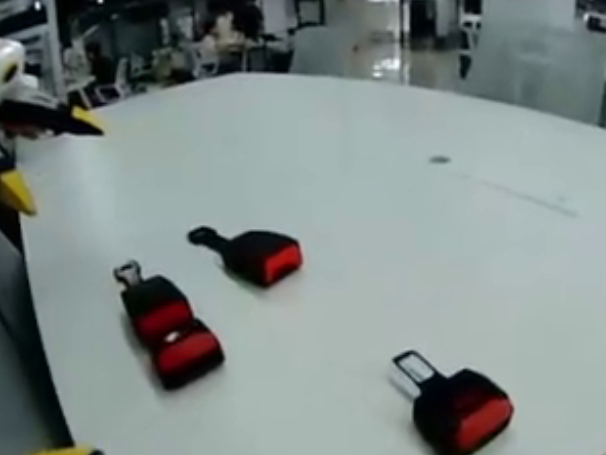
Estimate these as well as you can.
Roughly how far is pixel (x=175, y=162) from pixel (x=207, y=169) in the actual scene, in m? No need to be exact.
0.09
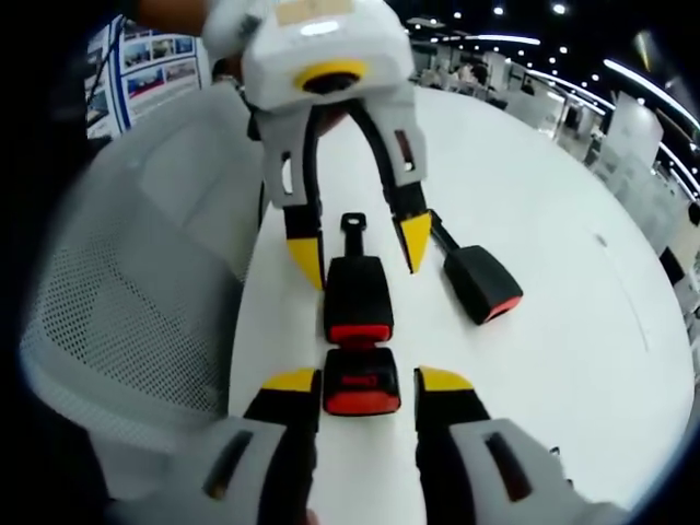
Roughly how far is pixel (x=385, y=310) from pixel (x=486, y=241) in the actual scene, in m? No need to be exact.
0.18
